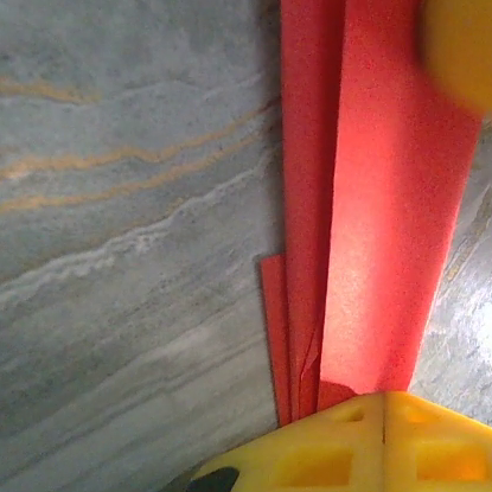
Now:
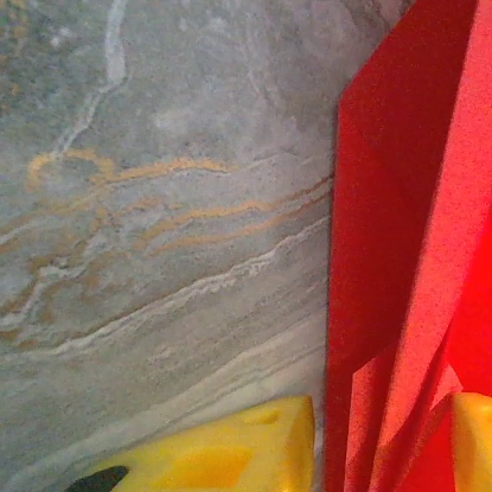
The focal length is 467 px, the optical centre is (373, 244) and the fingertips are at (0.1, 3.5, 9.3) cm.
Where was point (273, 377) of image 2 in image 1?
[188, 387]
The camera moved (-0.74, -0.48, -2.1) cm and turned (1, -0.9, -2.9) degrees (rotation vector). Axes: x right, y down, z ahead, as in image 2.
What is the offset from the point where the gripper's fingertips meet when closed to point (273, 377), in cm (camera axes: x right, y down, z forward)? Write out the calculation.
Match in image 1: (188, 387)
Lens distortion: small
With the camera's turn undone = (188, 387) rotated by (-1, 0.9, 2.9) degrees = (188, 386)
Shift in x = 188 - 273 = -85 px
Pixels from centre = 188 - 373 = -185 px
Depth = (focal length * move right - pixels from centre * move ahead) / shift = (467 * (-0.74) - (-185) * (-2.1)) / (-85) = (-345.58 - 388.5) / (-85) = -734.08 / (-85) = 8.6 cm
Right of the camera = (x - centre x) * depth / focal length = (273 - 373) * 8.6 / 467 = -1.8 cm
Down from the camera = (y - centre y) * depth / focal length = (377 - 244) * 8.6 / 467 = 2.4 cm
Offset = (right, down, depth) - fingertips = (-1.8, 2.4, 8.6) - (0.1, 3.5, 9.3) = (-1.9, -1.1, -0.7) cm
If I closed now, would that point be between the fingertips? maybe
